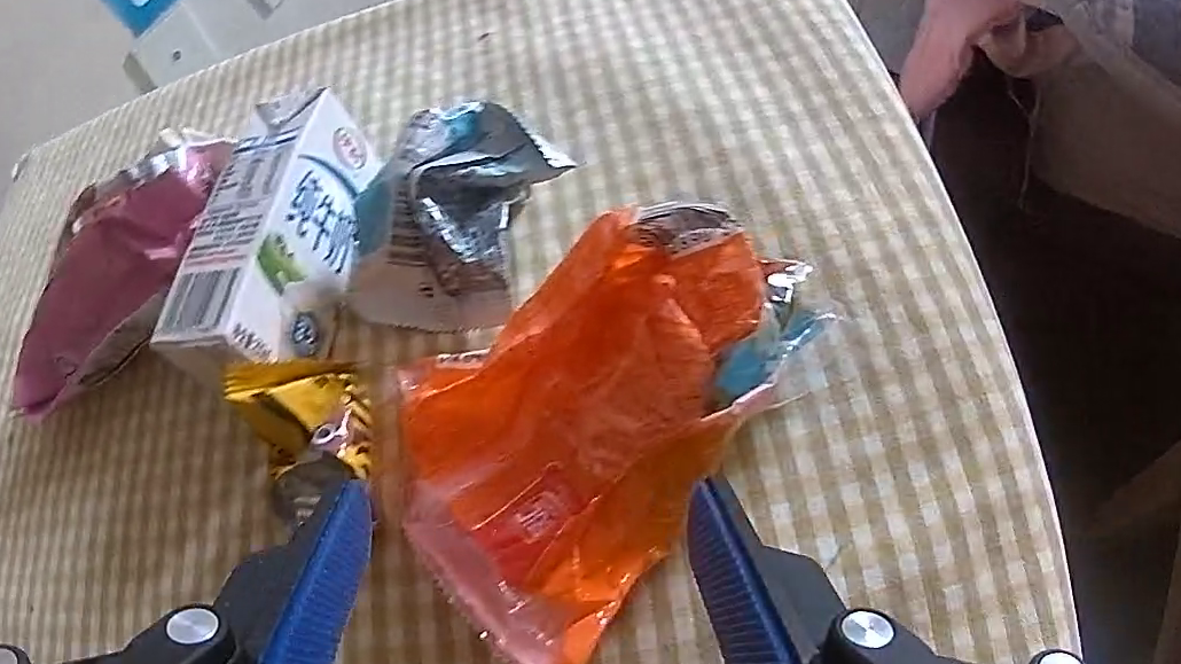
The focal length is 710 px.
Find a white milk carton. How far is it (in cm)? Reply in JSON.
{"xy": [273, 244], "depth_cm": 21.8}
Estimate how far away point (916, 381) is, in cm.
18.1
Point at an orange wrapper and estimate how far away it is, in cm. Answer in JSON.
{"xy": [571, 428], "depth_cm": 16.6}
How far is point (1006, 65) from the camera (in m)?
0.252
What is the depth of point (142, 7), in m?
0.611
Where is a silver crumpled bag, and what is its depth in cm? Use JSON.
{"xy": [451, 210], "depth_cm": 23.1}
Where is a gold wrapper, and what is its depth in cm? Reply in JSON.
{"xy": [302, 409], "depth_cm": 19.9}
